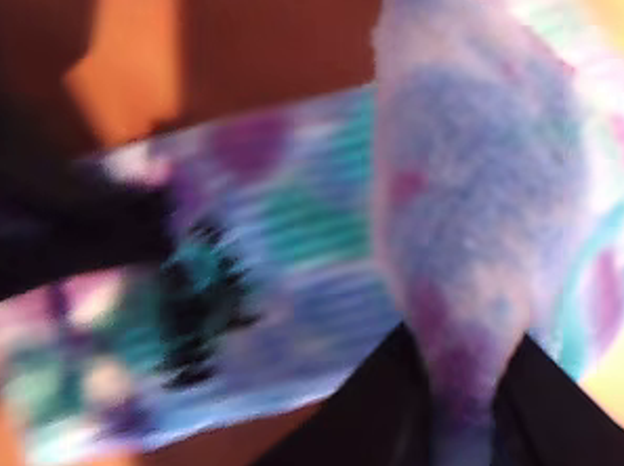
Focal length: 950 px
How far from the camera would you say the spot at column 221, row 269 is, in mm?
about 255 millimetres
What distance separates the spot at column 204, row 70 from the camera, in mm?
about 256 millimetres
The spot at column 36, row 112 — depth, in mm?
about 266 millimetres
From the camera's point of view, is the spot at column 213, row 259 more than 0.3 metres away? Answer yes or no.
no
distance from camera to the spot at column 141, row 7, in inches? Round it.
about 10 inches
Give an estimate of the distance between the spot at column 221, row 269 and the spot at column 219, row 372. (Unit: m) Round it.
about 0.03 metres
